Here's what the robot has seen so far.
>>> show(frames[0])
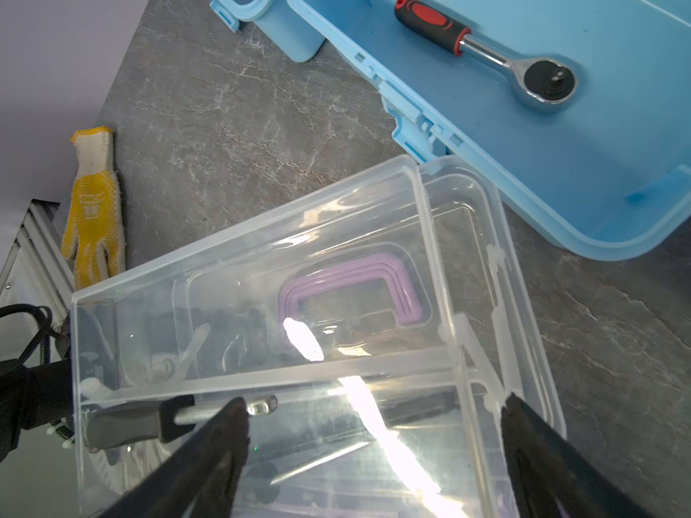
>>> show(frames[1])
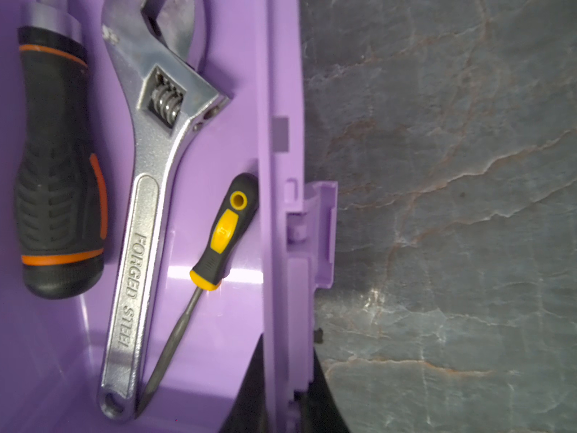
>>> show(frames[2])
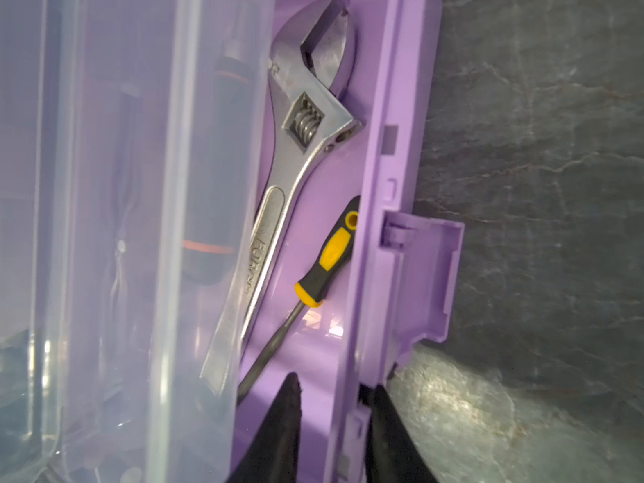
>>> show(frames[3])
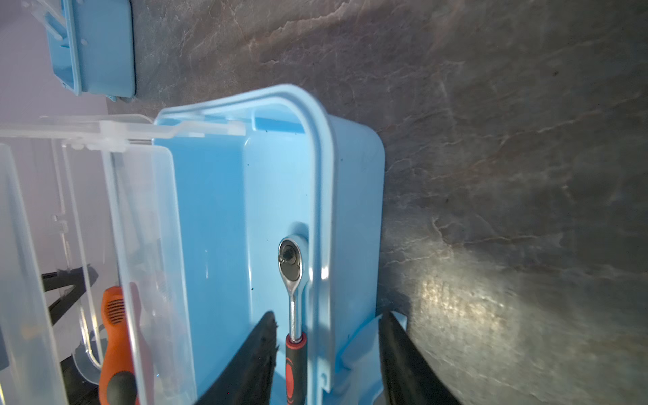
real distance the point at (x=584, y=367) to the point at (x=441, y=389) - 9 centimeters
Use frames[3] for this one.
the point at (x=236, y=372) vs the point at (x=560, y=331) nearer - the point at (x=236, y=372)
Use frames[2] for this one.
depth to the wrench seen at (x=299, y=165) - 14 centimeters
